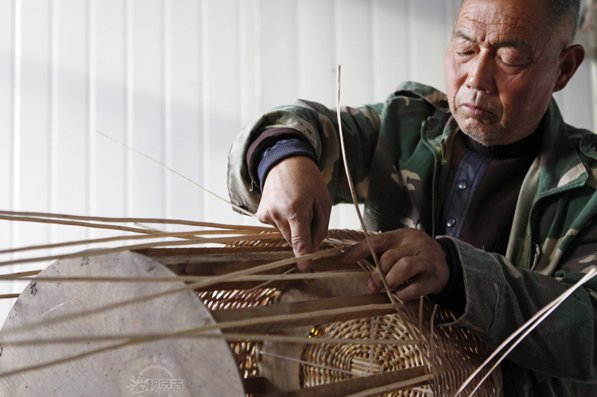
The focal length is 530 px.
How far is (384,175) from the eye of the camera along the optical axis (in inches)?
38.1

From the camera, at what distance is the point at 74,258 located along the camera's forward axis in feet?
1.72

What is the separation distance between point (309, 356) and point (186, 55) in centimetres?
179

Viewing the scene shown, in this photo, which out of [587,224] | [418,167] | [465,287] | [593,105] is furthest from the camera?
[593,105]

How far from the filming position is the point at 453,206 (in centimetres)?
94

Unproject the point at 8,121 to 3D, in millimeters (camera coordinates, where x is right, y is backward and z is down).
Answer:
(-1239, -2301, -328)

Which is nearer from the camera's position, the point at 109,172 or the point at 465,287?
the point at 465,287

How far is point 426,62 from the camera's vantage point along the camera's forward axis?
225 cm

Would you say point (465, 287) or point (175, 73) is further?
point (175, 73)

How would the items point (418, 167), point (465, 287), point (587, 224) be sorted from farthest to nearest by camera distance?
point (418, 167)
point (587, 224)
point (465, 287)

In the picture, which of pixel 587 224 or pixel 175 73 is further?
pixel 175 73

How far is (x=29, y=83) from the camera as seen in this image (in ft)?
7.56

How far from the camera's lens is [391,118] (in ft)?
3.28

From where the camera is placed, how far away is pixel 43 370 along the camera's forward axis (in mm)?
541

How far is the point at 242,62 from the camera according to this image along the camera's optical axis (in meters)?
2.26

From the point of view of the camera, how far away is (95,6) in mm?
2300

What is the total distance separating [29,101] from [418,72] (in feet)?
5.49

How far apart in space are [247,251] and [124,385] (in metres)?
0.21

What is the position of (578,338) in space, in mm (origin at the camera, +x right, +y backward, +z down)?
(340, -633, 170)

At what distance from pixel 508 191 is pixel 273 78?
1491 millimetres

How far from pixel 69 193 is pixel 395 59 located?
1497mm

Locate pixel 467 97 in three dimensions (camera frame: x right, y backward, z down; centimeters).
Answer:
(28, -85, -16)

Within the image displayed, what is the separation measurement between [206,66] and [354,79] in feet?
2.08
